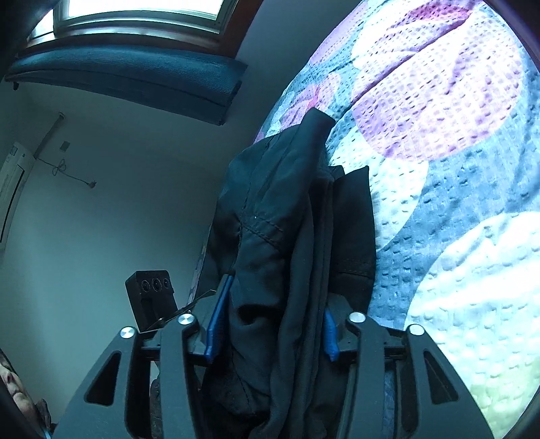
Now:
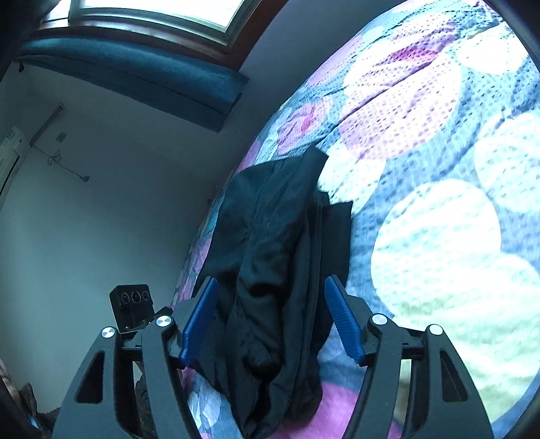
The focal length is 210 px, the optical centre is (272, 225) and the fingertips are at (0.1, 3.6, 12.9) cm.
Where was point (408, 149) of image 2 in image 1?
[463, 144]
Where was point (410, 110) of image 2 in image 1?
[455, 82]
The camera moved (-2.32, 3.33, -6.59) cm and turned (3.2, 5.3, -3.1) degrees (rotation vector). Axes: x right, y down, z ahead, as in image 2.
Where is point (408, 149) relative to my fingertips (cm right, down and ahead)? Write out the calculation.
Match in image 1: (463, 144)
Lens distortion: too large to triangulate
Depth ≈ 14.2 cm
Right of the camera ≈ 11.6 cm
Down from the camera ≈ -6.5 cm
From the fingertips = (right, down, depth) - fingertips = (11.6, -6.5, 14.2) - (0.1, 3.6, 12.9) = (11.5, -10.1, 1.3) cm
Between the fingers? no
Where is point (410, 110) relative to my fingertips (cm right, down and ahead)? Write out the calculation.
Match in image 1: (455, 82)
Lens distortion: too large to triangulate
Depth ≈ 14.9 cm
Right of the camera ≈ 13.7 cm
Down from the camera ≈ -11.4 cm
From the fingertips = (right, down, depth) - fingertips = (13.7, -11.4, 14.9) - (0.1, 3.6, 12.9) = (13.6, -15.0, 2.0) cm
Between the fingers? no
